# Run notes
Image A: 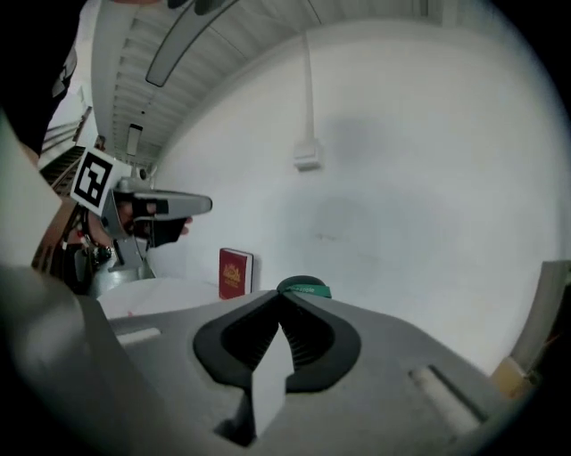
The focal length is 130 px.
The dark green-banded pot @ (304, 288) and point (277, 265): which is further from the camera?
point (277, 265)
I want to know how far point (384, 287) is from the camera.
301 millimeters
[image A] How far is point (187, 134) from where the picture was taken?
1045 millimeters
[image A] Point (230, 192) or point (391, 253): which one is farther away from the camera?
point (230, 192)
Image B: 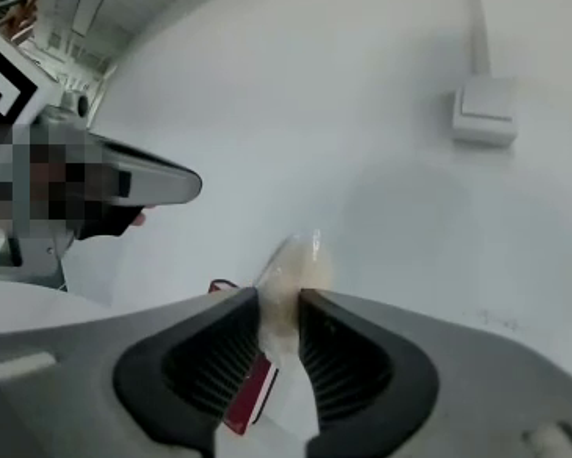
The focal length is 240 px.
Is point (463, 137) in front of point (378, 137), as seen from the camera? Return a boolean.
true
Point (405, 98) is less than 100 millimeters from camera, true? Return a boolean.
false
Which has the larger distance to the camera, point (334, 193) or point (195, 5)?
point (195, 5)
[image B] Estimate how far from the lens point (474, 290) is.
252 millimeters
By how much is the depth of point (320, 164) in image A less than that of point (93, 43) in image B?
1127 millimeters
